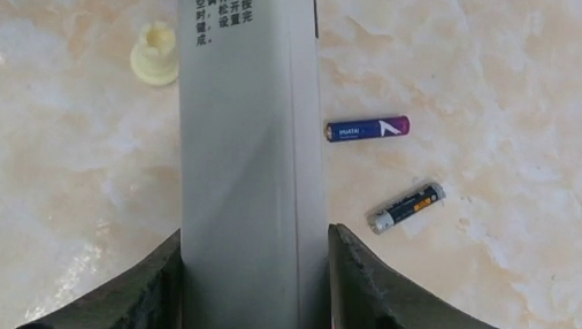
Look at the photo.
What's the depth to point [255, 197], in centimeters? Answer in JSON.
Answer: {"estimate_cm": 10.9}
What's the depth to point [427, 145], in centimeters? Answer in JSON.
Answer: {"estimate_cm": 27.1}
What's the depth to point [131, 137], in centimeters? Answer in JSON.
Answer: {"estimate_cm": 23.1}
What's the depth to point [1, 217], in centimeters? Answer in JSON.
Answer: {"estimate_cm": 21.4}
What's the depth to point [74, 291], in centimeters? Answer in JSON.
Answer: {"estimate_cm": 21.9}
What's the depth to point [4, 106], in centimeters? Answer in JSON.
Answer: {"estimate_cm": 21.8}
